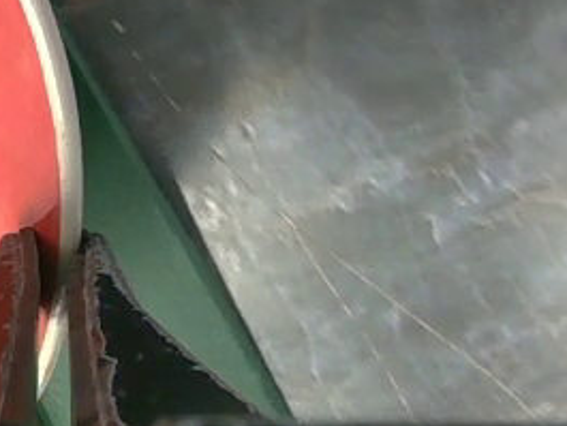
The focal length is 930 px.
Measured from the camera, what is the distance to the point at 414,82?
172 mm

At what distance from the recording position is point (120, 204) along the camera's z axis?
0.194m

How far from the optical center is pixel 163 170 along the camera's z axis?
0.632ft

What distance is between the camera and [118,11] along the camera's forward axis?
0.580 ft

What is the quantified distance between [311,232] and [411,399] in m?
0.043

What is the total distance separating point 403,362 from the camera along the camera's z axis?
0.202 m

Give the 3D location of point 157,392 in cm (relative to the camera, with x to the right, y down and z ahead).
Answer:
(-1.2, 1.6, 8.4)

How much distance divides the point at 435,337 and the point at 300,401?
0.116 ft

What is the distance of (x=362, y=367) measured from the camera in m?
0.205

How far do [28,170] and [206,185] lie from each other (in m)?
0.054

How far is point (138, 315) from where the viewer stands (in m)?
0.105

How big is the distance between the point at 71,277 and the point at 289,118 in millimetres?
73

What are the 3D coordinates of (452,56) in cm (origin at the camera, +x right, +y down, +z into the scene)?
(2.8, -2.7, 16.9)

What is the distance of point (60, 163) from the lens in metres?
0.135

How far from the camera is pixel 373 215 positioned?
18.7cm

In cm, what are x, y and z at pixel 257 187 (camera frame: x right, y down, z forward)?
(-0.6, -0.5, 19.0)
